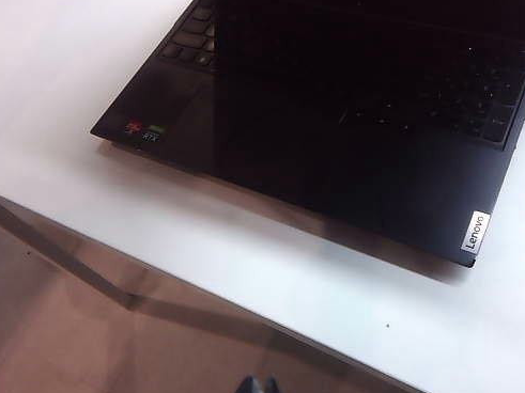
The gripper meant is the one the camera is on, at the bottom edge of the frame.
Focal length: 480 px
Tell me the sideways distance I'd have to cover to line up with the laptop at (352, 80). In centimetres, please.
right 4.6
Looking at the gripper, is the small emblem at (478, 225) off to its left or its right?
right
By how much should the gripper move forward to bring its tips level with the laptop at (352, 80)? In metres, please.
0.359
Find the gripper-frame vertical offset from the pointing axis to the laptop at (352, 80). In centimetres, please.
down 6.0
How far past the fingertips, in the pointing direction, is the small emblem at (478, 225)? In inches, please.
8.6
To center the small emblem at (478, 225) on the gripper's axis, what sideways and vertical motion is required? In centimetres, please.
right 12.8, down 11.7
